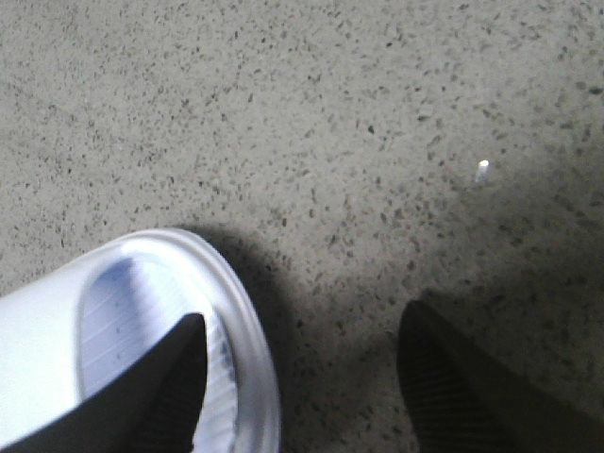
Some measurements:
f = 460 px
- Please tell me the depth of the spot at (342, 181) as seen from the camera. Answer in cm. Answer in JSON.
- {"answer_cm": 15.2}
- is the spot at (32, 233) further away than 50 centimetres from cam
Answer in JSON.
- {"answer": false}
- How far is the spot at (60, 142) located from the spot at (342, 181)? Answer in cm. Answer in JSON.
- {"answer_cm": 15.8}
